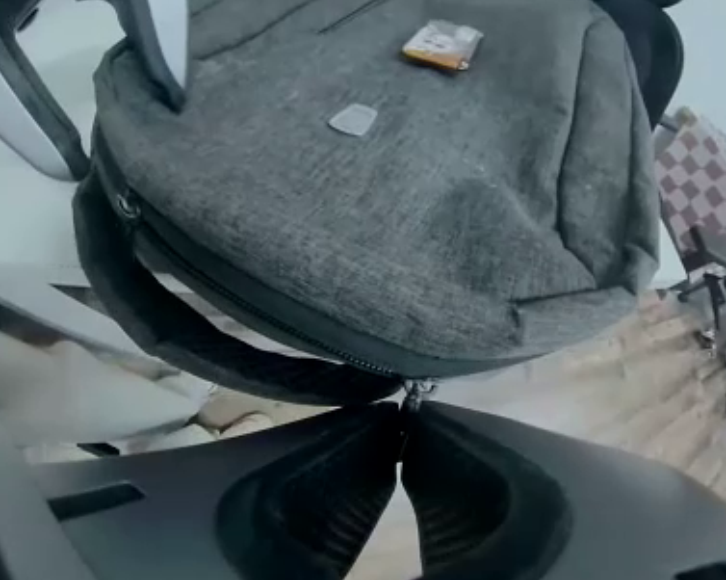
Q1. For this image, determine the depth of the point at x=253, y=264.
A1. about 10.5 cm

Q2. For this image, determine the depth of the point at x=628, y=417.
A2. about 87.9 cm

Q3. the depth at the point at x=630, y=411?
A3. about 89.0 cm

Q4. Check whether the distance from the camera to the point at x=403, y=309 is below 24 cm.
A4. yep

